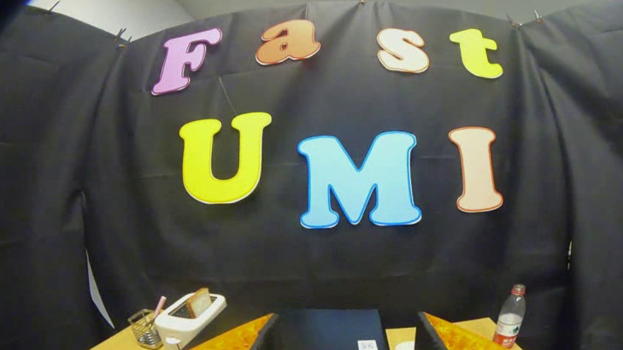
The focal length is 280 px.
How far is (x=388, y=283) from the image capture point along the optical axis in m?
0.75

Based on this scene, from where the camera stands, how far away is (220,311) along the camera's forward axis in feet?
1.78

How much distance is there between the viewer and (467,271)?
0.74 m

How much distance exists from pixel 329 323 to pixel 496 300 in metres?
0.68

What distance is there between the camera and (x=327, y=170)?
80.6 cm

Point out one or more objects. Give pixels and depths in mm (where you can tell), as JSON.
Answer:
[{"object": "white pop-up toaster", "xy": [191, 318]}, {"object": "small wire holder", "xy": [145, 329]}, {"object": "red cap", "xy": [519, 291], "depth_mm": 446}]

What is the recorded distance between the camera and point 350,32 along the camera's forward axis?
2.818 ft

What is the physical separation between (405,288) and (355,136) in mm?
558

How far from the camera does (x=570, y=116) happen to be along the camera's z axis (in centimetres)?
62.0

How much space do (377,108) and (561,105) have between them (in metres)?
0.71

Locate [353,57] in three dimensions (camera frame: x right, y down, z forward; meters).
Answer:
(0.124, -0.459, 0.844)

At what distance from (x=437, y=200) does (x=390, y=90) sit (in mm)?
428

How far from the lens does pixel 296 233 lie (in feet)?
2.57

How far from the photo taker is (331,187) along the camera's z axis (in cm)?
80.0

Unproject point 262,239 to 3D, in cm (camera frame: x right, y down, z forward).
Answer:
(-14.8, 21.3, 78.5)
